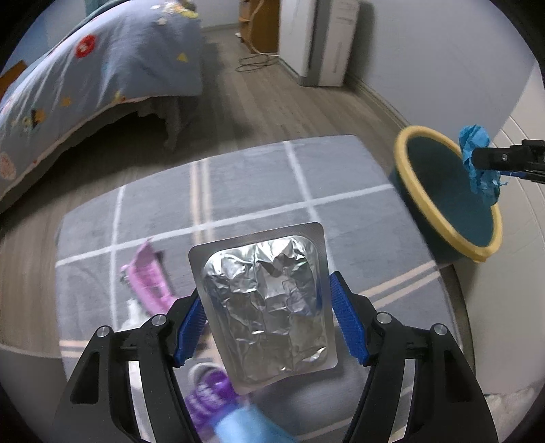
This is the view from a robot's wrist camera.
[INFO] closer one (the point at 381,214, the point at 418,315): the point at 418,315
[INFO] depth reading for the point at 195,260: 9 cm
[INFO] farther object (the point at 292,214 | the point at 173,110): the point at 173,110
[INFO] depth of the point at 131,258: 20 cm
